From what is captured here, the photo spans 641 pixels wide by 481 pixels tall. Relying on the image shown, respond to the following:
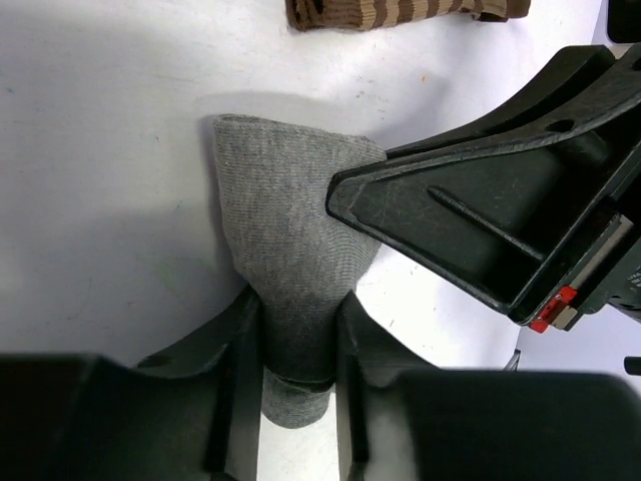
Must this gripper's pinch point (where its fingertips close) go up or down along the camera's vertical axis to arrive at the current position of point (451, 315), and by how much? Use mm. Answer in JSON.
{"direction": "down", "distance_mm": 48}

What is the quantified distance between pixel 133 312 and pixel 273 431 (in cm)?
10.5

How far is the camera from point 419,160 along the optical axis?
0.420ft

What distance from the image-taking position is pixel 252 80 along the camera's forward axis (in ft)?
0.422

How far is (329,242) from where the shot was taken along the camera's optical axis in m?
0.128

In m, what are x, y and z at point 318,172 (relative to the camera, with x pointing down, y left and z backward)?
(-0.022, 0.000, -0.122)

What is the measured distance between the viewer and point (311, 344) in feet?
0.430

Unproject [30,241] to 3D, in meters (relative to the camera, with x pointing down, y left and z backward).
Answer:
(0.000, 0.068, -0.092)

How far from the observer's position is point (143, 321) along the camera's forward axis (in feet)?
0.393

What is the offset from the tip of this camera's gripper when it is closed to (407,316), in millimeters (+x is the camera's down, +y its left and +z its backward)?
(34, -68, -128)

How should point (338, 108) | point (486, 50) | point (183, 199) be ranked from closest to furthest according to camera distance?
1. point (183, 199)
2. point (338, 108)
3. point (486, 50)

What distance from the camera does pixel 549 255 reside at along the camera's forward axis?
13.7 cm

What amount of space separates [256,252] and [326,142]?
4.1 centimetres

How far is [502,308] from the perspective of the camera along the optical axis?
0.466 ft

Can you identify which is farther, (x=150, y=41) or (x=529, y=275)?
(x=529, y=275)

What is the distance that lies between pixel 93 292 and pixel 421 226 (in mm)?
104

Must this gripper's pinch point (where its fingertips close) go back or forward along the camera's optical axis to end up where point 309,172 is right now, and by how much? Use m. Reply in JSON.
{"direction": "back", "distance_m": 0.028}

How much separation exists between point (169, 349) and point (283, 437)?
135 mm

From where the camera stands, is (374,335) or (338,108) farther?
(338,108)

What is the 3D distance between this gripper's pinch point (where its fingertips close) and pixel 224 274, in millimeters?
30

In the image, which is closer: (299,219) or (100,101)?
(100,101)

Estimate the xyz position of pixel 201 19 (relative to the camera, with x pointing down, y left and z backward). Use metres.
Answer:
(-0.063, 0.033, -0.110)

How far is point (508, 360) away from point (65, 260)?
0.728m

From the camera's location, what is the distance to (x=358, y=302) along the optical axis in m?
0.118

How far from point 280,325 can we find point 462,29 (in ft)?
0.700

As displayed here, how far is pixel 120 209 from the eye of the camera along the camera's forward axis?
10.6 cm

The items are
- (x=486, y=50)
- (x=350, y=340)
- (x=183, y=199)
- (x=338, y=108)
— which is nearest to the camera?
(x=350, y=340)
